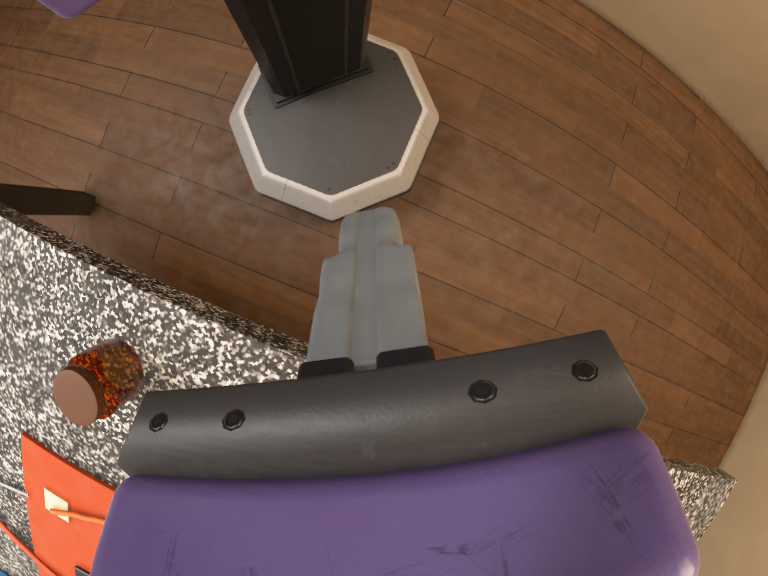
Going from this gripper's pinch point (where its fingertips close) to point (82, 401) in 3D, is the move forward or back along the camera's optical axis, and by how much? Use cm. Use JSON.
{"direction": "forward", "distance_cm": 15.2}

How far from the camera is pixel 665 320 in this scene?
1.305 meters

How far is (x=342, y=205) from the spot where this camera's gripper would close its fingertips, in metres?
0.790

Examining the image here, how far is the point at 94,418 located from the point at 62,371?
0.057m

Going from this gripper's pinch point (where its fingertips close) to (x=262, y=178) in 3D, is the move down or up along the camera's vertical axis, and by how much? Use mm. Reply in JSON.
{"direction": "up", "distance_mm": 238}

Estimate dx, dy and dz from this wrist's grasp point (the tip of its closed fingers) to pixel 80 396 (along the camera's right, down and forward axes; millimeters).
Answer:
(-298, 126, 152)

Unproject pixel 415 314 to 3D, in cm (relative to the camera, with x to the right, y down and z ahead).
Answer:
(0.7, 0.6, 9.3)

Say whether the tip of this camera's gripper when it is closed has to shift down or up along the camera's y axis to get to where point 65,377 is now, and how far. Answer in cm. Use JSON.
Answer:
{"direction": "down", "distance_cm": 10.7}

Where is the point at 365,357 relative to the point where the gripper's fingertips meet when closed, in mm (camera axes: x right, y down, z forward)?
(-1, 33, -67)

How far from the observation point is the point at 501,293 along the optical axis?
3.993 ft

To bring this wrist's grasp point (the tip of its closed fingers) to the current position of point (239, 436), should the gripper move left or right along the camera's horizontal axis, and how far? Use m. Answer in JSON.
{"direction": "left", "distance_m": 0.021}

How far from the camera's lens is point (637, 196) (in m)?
1.217

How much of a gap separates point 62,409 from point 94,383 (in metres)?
0.058

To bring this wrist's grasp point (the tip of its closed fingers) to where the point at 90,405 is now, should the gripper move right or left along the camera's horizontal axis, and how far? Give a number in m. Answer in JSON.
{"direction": "left", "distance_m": 0.287}

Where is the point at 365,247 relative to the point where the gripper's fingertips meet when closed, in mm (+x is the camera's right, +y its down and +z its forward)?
(-2, 5, -30)

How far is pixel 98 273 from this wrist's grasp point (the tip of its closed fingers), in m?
0.405

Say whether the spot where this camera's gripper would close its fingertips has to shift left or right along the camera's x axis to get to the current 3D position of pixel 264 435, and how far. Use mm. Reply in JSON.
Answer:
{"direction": "left", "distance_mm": 17}

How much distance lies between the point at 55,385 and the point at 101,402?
5.8 cm

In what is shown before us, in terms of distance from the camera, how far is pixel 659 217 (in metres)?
1.238

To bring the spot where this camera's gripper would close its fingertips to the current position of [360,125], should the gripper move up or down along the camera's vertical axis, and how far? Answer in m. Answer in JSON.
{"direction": "up", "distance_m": 0.357}
